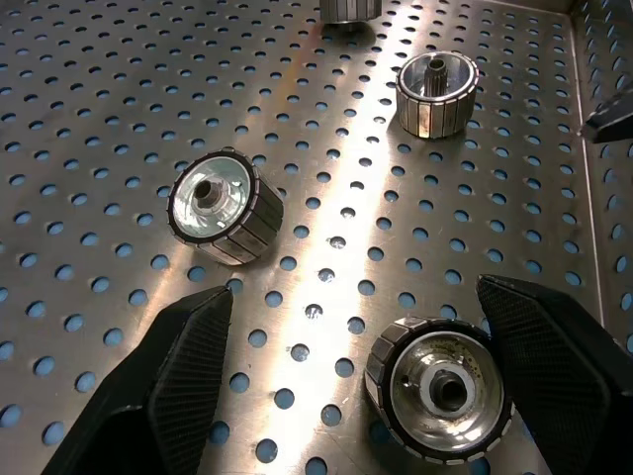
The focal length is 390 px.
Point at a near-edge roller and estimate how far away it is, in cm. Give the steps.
Pixel: (440, 389)
Edge pixels: (377, 411), (496, 367)
Size in pixels = √((496 − 377)² + (411 − 367)²) = 127 px
Physical size ≈ 3.2 cm
Depth = focal length × physical size ÷ size in pixels = 390 × 3.2 ÷ 127 = 9.8 cm
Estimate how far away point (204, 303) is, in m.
0.090
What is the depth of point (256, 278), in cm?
13.7
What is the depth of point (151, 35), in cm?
21.6
